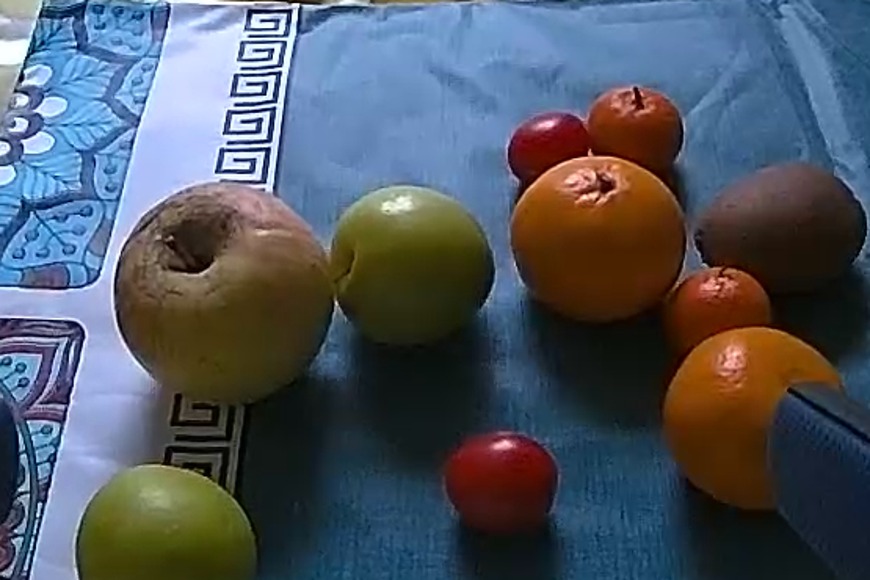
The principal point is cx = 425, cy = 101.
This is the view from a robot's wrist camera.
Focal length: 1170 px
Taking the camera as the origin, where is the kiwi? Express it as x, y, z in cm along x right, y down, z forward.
(13.8, 3.4, 40.0)
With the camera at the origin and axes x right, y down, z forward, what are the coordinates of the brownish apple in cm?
(-5.4, 5.0, 35.8)
